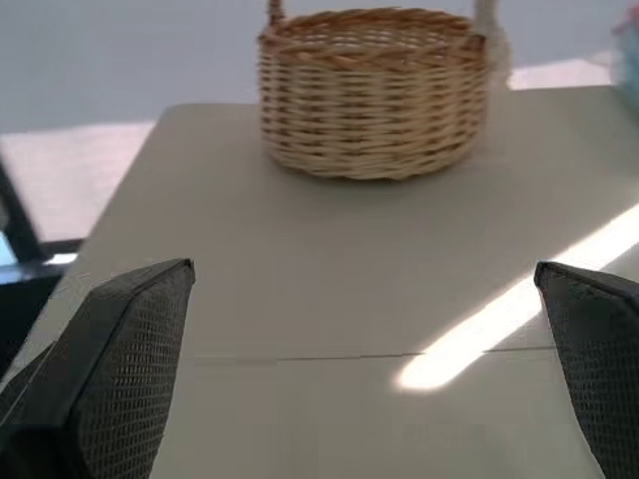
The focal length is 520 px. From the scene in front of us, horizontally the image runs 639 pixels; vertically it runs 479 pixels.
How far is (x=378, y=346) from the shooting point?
284 mm

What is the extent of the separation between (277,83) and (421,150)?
0.129 metres

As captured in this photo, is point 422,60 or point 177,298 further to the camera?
point 422,60

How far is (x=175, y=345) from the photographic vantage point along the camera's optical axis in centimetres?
9.2

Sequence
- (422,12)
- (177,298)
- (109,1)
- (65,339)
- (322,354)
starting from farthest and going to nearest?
(109,1) → (422,12) → (322,354) → (177,298) → (65,339)

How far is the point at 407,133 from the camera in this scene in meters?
0.409

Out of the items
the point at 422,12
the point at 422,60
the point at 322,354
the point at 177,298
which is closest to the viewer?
the point at 177,298

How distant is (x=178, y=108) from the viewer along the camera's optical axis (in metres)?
0.606

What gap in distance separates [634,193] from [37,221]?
1005 millimetres

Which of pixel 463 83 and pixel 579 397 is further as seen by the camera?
pixel 463 83

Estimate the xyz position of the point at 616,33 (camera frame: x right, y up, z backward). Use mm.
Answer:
(343, 239, -591)

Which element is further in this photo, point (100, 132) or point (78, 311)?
point (100, 132)

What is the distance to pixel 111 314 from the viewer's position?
0.233 feet

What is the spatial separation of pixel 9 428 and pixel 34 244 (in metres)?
1.090

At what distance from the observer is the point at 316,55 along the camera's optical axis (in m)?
0.392

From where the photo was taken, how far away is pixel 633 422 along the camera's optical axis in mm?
72

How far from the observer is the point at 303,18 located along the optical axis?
51.4 centimetres

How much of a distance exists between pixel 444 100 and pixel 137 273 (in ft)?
1.183

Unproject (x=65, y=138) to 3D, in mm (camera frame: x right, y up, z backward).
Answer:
(-450, 179, -910)

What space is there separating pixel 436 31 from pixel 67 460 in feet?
1.677

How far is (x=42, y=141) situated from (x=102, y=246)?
65.5 cm

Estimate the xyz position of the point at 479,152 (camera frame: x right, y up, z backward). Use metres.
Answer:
(0.146, 0.079, -0.471)

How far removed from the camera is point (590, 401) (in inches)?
3.27
